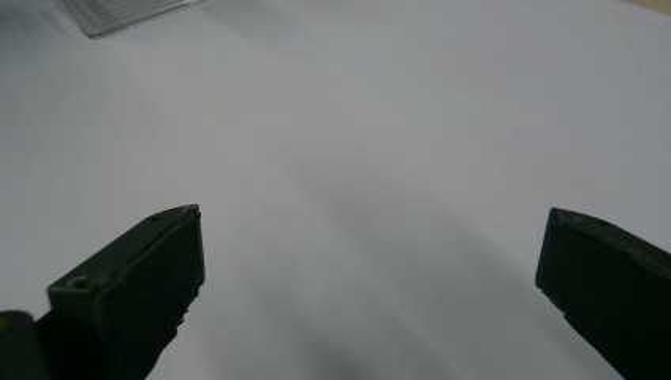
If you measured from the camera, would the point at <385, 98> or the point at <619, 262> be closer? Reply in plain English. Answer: The point at <619, 262> is nearer the lens.
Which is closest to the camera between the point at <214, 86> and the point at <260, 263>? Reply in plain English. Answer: The point at <260, 263> is closer.
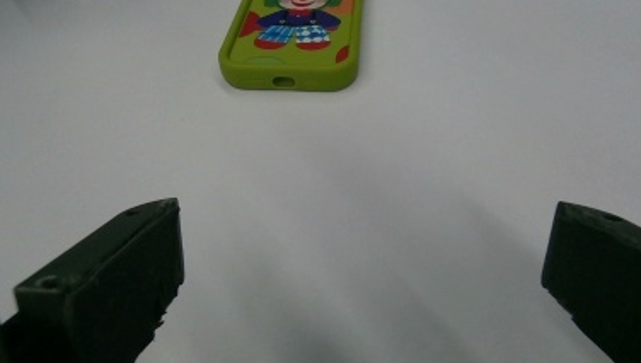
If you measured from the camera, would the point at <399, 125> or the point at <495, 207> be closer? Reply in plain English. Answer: The point at <495, 207> is nearer the lens.
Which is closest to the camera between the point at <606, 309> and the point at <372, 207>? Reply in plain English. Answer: The point at <606, 309> is closer.
